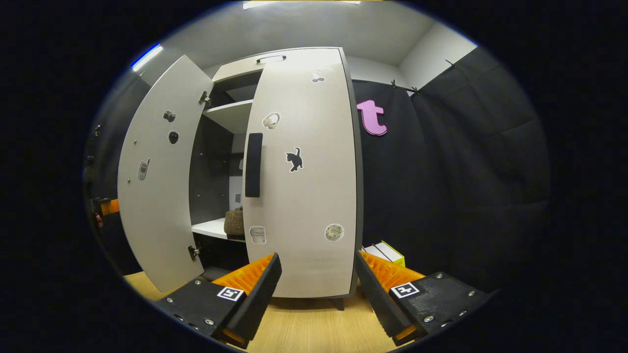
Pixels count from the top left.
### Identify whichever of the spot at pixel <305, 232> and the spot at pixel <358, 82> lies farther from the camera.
spot at pixel <358, 82>

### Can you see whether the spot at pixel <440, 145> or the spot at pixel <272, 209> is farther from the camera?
spot at pixel <440, 145>

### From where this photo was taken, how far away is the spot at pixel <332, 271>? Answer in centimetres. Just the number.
31.6

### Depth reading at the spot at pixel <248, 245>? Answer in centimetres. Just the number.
30.8

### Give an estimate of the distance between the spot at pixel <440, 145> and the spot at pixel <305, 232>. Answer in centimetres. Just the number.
100.4

